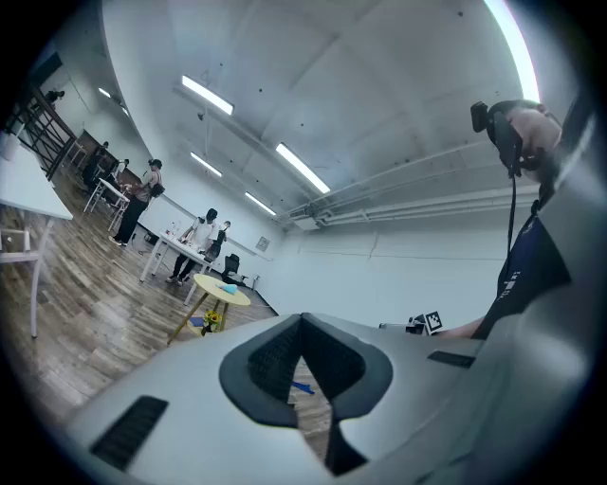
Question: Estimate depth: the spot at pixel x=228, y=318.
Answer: 273 cm

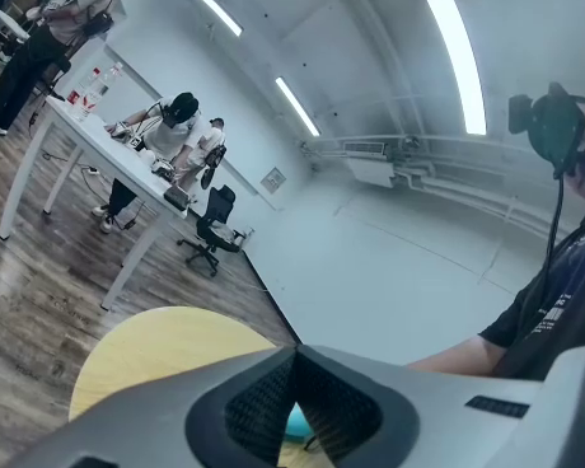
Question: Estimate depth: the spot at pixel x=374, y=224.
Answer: 387 cm

